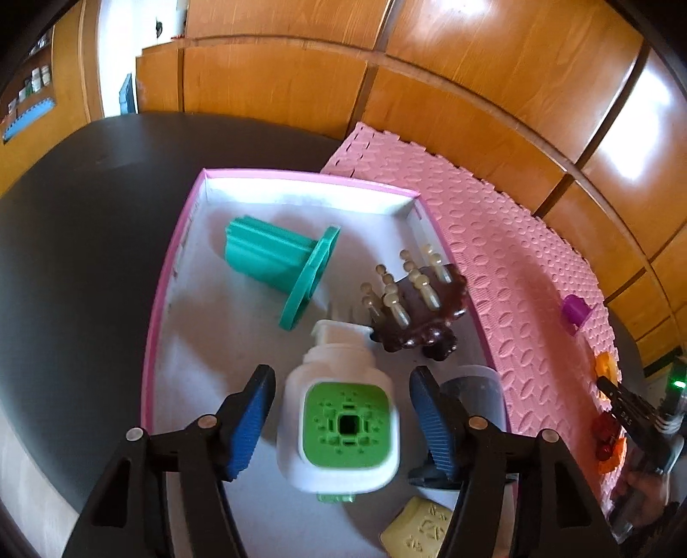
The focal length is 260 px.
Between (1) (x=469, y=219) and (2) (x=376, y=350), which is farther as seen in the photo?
(1) (x=469, y=219)

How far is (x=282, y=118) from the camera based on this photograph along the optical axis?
38.5 cm

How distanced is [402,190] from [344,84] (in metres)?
0.270

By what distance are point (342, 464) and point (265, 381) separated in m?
0.046

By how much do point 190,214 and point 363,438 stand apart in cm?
16.4

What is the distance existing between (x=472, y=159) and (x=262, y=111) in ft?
1.245

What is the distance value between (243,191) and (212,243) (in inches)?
2.02

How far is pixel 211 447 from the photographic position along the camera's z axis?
6.4 cm

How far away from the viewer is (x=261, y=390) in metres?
0.097

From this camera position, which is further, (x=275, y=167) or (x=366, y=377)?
(x=275, y=167)

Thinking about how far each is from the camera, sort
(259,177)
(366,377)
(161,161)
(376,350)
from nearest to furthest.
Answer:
(366,377), (376,350), (259,177), (161,161)

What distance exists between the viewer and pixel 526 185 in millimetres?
354

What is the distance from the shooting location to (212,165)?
272mm

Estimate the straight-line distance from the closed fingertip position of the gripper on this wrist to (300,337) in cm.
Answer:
3.3

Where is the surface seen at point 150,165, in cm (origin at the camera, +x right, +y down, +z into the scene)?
(-26.1, -18.3, 25.6)

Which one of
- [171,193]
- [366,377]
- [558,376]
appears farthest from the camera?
[171,193]

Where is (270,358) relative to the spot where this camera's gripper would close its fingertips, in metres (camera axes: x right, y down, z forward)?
(-0.039, -0.003, 0.008)

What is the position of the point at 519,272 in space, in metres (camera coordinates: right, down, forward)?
(0.212, -0.032, 0.263)

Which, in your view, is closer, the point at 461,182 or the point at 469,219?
the point at 469,219

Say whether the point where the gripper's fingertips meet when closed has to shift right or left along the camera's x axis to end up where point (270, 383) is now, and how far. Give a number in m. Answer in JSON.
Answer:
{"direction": "left", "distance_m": 0.031}

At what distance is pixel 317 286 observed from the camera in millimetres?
171

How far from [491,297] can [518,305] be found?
1.74 inches

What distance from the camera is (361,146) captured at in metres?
0.308

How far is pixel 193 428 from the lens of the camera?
0.068 metres

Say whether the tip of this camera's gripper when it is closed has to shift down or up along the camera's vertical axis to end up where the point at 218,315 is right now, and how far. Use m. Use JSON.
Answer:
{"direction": "up", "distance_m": 0.026}

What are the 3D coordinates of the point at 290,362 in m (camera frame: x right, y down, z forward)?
(-0.028, 0.034, 0.141)

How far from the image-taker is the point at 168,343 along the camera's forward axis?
0.115 m
